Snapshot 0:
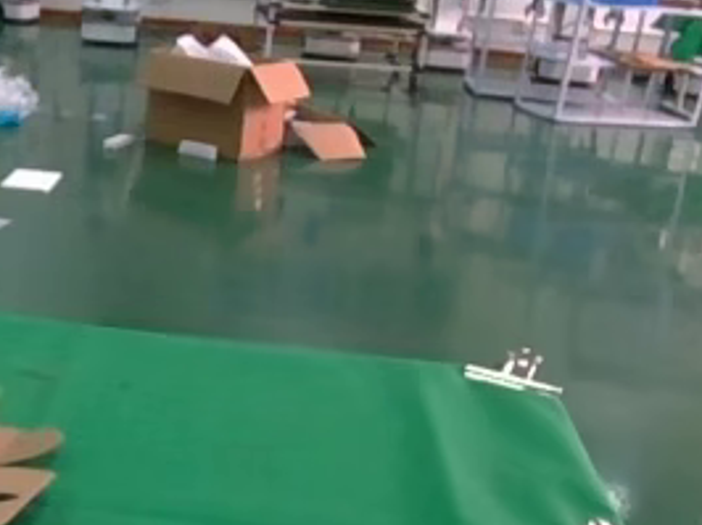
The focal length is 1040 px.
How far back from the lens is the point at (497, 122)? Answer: 19.4 ft.
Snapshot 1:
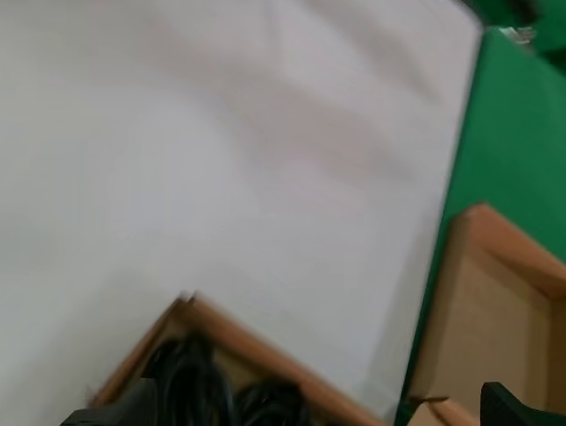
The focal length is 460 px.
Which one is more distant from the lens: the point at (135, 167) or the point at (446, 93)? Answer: The point at (446, 93) is more distant.
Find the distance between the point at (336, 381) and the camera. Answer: Close to 1.3 ft.
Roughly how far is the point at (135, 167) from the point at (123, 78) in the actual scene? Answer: 0.3 ft or so.
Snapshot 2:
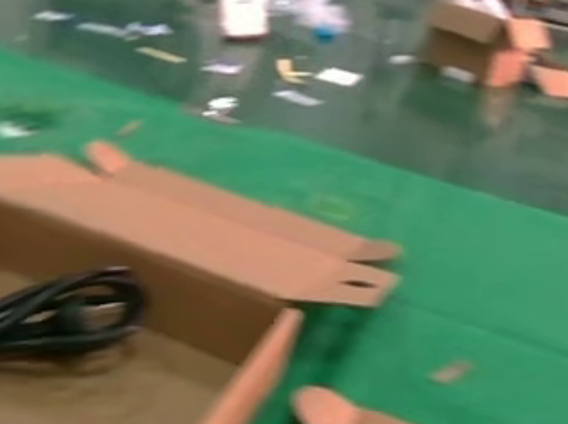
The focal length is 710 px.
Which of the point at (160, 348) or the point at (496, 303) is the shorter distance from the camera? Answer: The point at (160, 348) is closer.
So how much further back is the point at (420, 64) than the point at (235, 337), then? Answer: The gap is 13.4 ft.
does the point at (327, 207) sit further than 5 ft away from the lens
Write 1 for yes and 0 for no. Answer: 0
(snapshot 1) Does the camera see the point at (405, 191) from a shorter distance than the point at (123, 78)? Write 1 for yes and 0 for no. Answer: 0
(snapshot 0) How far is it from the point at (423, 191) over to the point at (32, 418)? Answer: Roughly 12.7 ft.
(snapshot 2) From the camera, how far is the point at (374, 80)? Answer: It's roughly 13.3 ft from the lens.
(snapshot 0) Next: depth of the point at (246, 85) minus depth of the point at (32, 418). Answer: It's 11.9 ft farther away.
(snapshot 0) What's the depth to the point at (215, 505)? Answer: The camera is 2.1 ft from the point at (215, 505).
